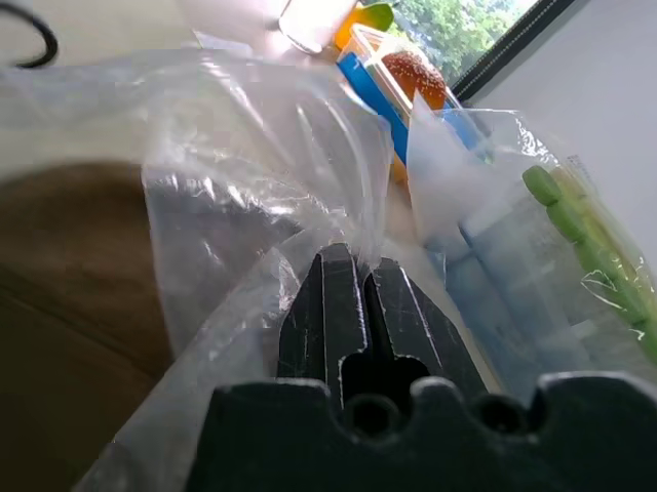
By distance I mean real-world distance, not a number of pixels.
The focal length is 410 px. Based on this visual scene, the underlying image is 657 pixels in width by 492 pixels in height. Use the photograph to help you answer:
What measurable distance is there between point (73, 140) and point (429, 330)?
15.7cm

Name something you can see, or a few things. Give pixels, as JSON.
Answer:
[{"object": "bag", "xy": [237, 204]}]

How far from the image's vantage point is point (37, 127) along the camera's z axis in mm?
152

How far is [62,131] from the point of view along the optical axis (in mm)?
157

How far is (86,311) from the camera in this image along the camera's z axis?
11.9 cm

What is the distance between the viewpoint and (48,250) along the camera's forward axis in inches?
4.89

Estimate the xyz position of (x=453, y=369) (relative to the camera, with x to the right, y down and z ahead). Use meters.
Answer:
(0.020, 0.019, 0.062)

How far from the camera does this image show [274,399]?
0.189 feet

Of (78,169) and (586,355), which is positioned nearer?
(78,169)

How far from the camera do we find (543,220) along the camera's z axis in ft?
0.842

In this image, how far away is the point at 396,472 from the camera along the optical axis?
45 millimetres

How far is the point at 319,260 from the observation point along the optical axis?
8.6 cm

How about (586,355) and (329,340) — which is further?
(586,355)

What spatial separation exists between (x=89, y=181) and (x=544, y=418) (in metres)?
0.156

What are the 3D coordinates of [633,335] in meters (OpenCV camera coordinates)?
(0.178, 0.051, 0.230)

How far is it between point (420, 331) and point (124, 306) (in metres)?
0.099

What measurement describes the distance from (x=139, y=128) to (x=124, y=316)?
3.57 inches

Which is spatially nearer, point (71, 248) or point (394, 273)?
point (394, 273)
